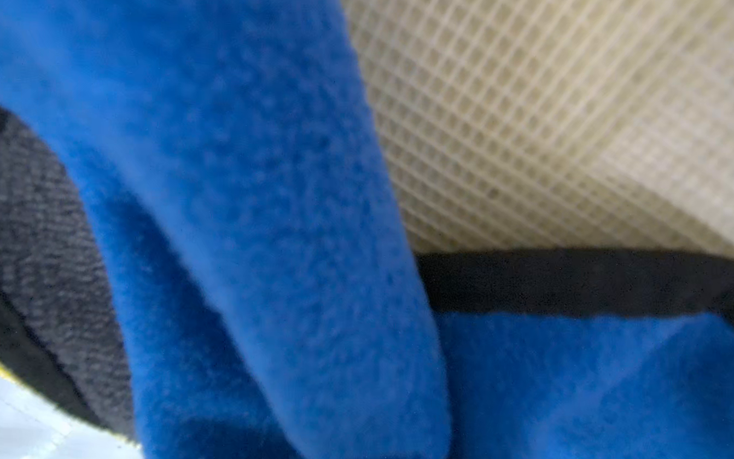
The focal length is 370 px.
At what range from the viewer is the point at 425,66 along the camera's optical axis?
60mm

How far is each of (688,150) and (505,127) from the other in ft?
0.09

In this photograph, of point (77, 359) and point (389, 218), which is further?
point (77, 359)

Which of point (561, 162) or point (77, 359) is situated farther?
point (77, 359)

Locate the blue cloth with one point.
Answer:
[203,100]

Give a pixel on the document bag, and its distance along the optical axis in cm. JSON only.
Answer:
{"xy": [603, 70], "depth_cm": 5.2}

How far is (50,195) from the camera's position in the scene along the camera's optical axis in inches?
3.04

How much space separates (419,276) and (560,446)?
0.05 m

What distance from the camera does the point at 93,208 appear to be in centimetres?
7.1

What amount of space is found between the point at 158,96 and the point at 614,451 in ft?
0.36

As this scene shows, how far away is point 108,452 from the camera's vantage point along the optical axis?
0.16 metres

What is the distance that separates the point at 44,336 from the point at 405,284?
79mm

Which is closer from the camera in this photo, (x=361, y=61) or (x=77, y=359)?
(x=361, y=61)

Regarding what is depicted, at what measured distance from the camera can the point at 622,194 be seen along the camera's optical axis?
6.1cm

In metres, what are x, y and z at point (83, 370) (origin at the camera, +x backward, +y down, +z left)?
(-0.088, 0.029, 0.063)

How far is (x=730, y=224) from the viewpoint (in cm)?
5.9

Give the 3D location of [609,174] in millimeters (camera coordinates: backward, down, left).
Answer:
(-59, -9, -41)

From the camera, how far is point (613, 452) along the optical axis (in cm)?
7.9

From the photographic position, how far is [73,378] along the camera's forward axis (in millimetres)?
88
